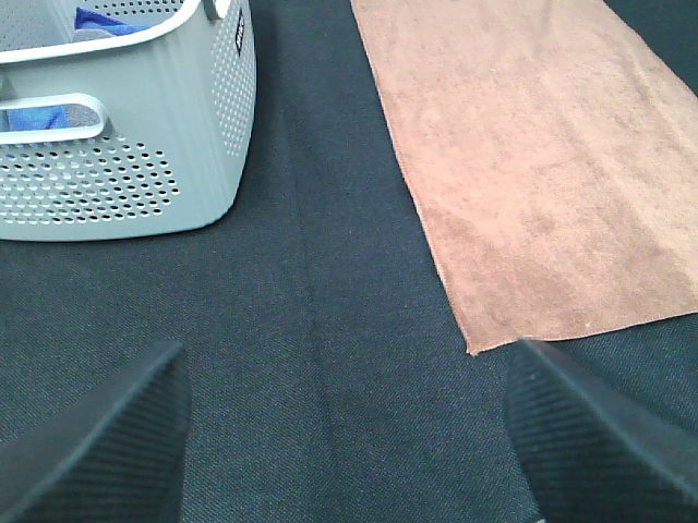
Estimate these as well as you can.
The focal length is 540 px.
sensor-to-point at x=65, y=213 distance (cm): 40.8
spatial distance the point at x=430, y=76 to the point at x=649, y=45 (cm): 26.4
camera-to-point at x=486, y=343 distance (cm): 38.4
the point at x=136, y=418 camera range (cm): 9.2
